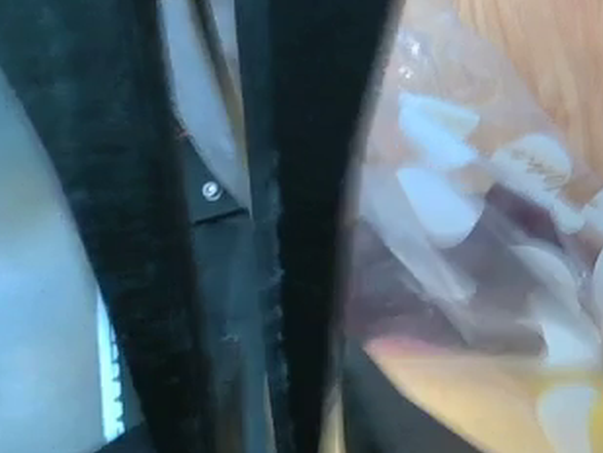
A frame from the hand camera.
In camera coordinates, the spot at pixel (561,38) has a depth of 0.39 metres.
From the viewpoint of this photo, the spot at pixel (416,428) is 0.10 metres away.
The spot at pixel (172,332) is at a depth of 0.06 metres.
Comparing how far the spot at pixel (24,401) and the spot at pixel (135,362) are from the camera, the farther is the spot at pixel (24,401).
